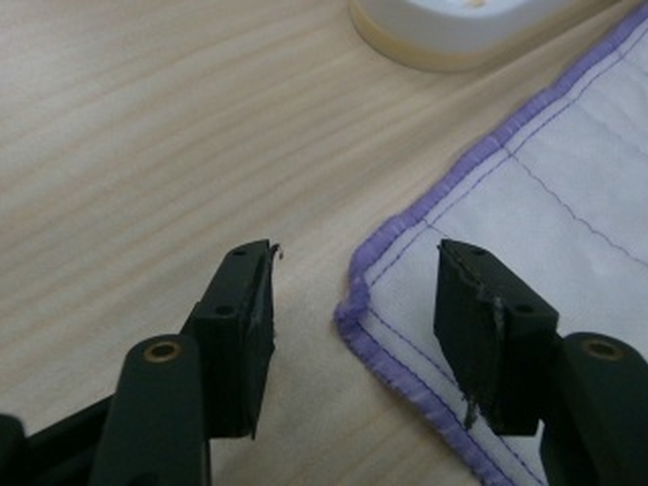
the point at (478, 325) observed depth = 0.081 m.
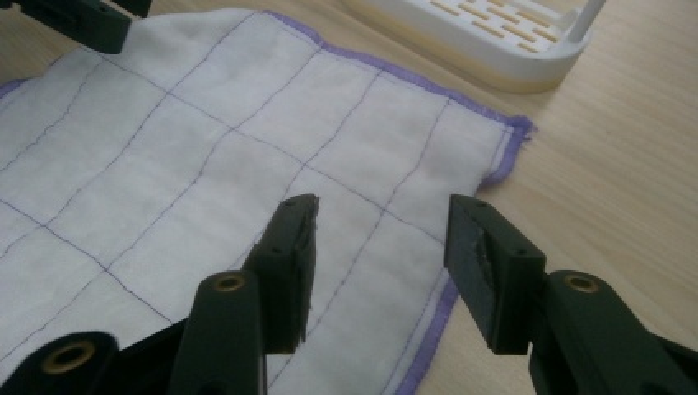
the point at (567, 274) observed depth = 0.070 m.
